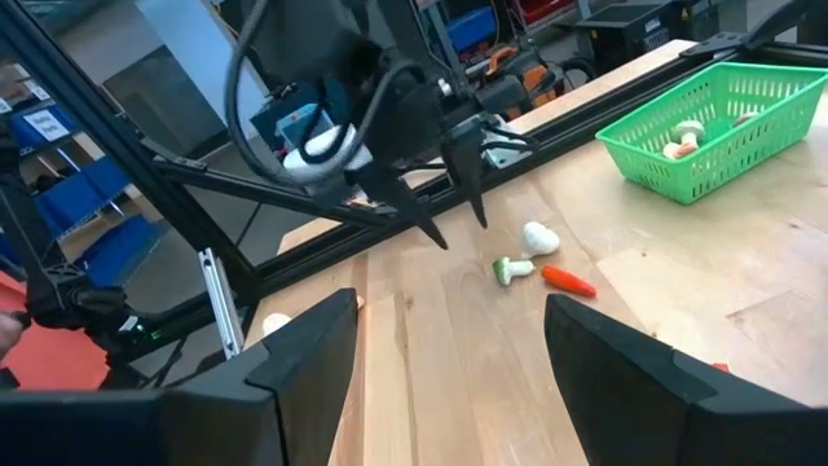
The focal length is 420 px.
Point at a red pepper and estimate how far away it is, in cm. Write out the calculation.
Pixel: (559, 277)
Edges: (541, 270), (596, 294)
Size in pixels = √((596 - 541)² + (294 - 270)²) = 60 px
True size ≈ 5.1 cm
Distance = focal length · true size / size in pixels = 420 · 5.1 / 60 = 35.7 cm
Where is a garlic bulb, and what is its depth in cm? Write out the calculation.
Pixel: (541, 241)
Edges: (523, 240), (558, 238)
Size in pixels = √((558 - 523)² + (240 - 238)²) = 35 px
True size ≈ 3.3 cm
Distance = focal length · true size / size in pixels = 420 · 3.3 / 35 = 39.6 cm
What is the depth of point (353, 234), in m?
0.610
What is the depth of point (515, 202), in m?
0.512
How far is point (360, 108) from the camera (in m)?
0.300
